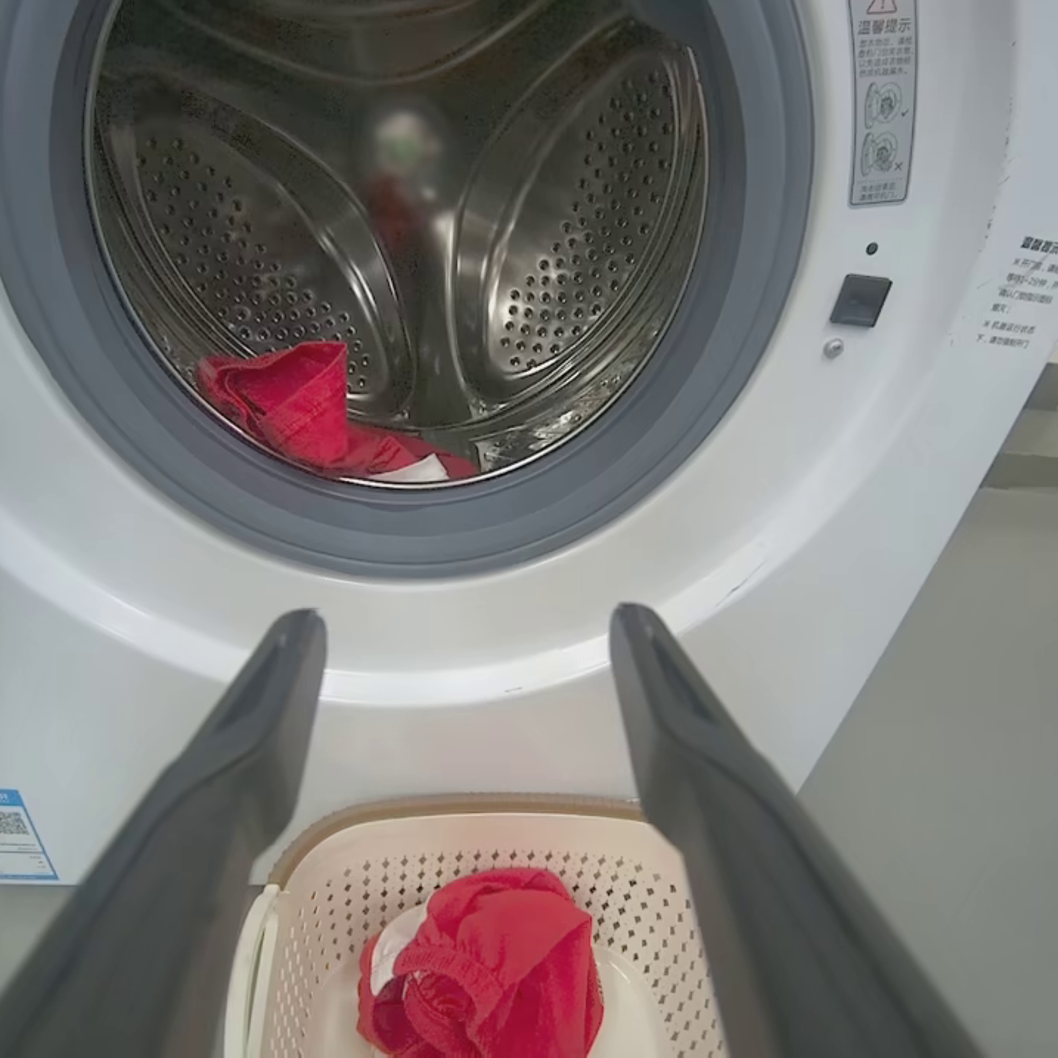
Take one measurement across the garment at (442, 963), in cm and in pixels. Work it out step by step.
True size: about 15.1 cm
Edges: (360, 963), (593, 963)
Size in pixels = 593 - 360 = 233 px
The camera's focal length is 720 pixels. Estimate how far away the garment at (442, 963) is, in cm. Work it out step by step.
Depth = focal length * true size / size in pixels = 720 * 15.1 / 233 = 46.7 cm
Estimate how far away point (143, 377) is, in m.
0.322
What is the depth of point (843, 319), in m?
0.295
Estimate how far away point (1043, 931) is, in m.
0.593
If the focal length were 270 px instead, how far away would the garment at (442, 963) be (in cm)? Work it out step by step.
Depth = focal length * true size / size in pixels = 270 * 15.1 / 233 = 17.5 cm
